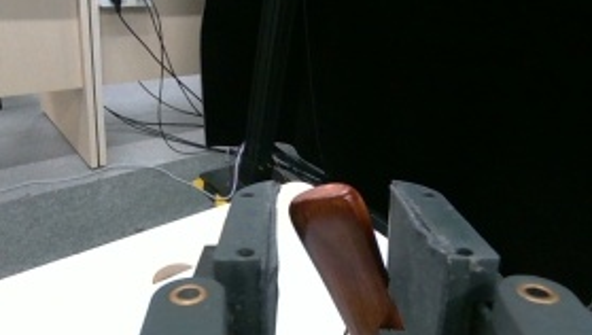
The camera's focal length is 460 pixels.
> Quick one: depth of the point at 13,155 (feet)? Answer in a sentence.
The point at 13,155 sits about 5.7 ft away.
> How far do you reckon the point at 13,155 is from the point at 198,56 (feet)? Tell me briefly.
Estimated: 2.6 ft.
> Could you check if the point at 51,3 is closer to the camera than 2 ft? Yes or no?
no
